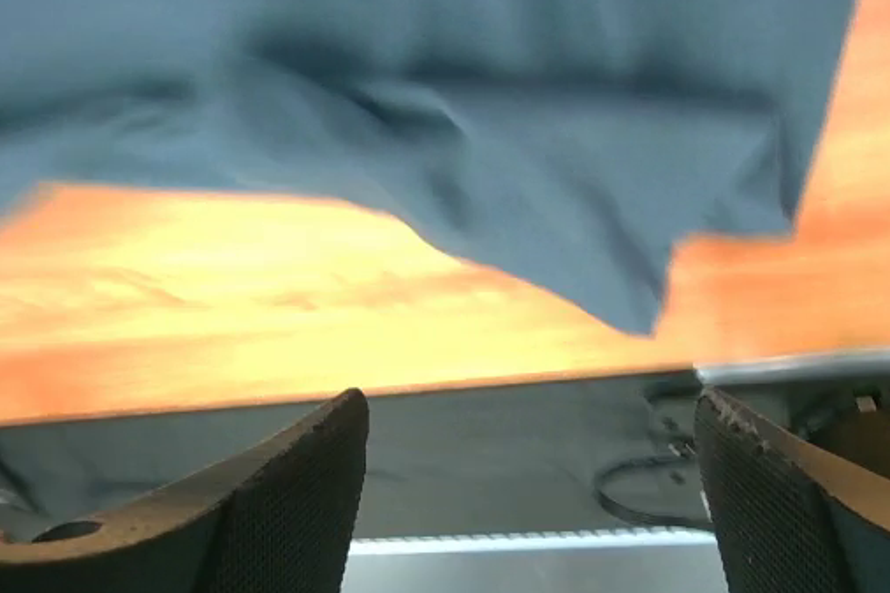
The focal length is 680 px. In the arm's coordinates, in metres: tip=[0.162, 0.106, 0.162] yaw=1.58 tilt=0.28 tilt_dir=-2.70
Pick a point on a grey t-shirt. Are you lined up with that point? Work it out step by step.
Grey t-shirt: pixel (567, 80)
Going straight down, the gripper lands at: (581, 147)
Offset right in the picture ≈ -0.006 m
Offset up in the picture ≈ 0.026 m
Picture right, in the arm's axes = (cos(yaw), sin(yaw)) = (cos(1.58), sin(1.58)) = (-0.009, 1.000)
Picture up, in the arm's axes = (-sin(yaw), cos(yaw)) = (-1.000, -0.009)
Move = offset right × picture right + offset up × picture up = -0.006 × (-0.009, 1.000) + 0.026 × (-1.000, -0.009) = (-0.026, -0.006) m
New position = tip + move = (0.162, 0.106) + (-0.026, -0.006) = (0.136, 0.100) m
Length of the move = √((-0.026)² + (-0.006)²) = 0.027 m
Lined up (within 0.02 m)? 0.027 ≥ 0.02, so no
